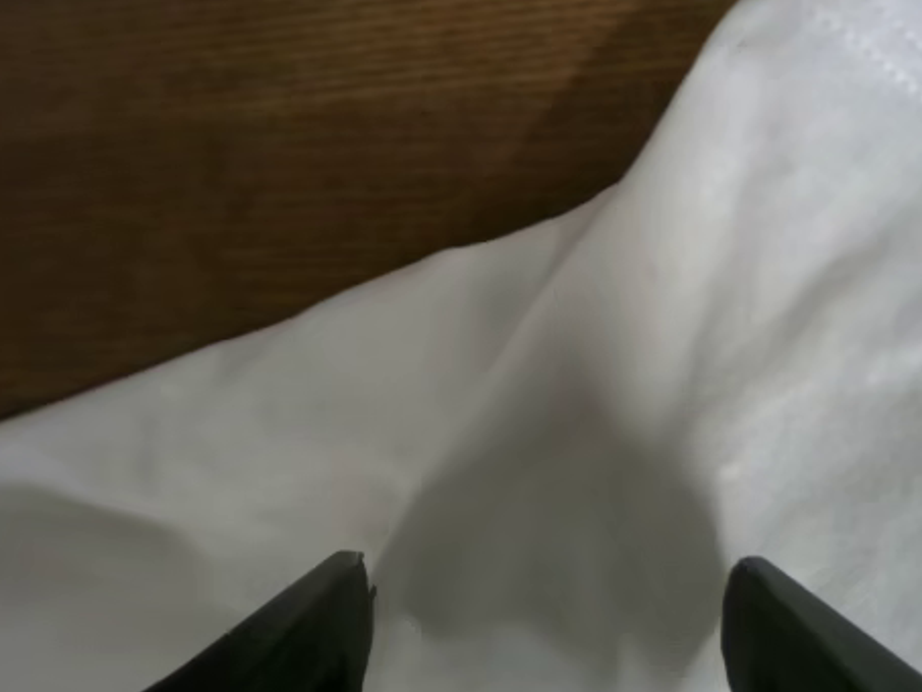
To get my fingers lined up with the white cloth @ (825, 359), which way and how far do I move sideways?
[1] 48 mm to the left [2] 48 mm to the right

2

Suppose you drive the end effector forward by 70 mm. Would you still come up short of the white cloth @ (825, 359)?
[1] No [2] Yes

1

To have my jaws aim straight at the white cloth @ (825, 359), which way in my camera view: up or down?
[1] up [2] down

1

